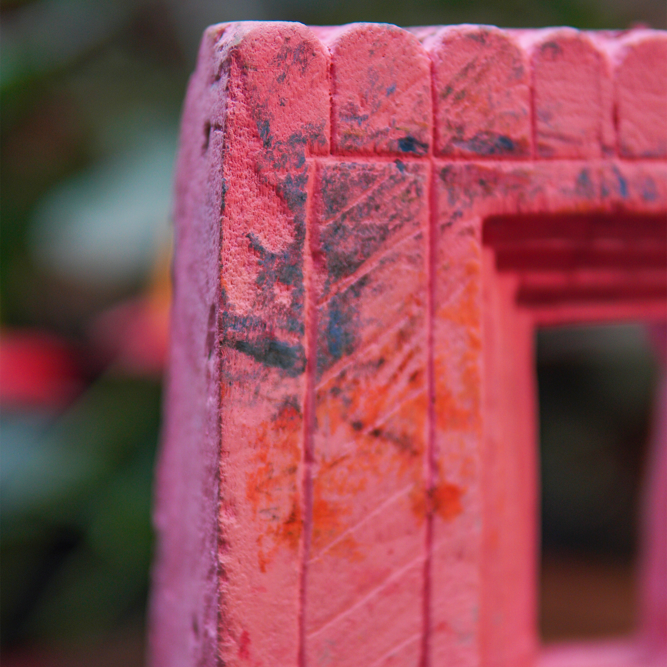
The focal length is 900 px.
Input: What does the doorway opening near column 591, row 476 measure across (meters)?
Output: approx. 0.010 m
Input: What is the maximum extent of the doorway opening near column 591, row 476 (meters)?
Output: approx. 0.030 m
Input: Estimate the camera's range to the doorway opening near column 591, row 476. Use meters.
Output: approx. 0.087 m
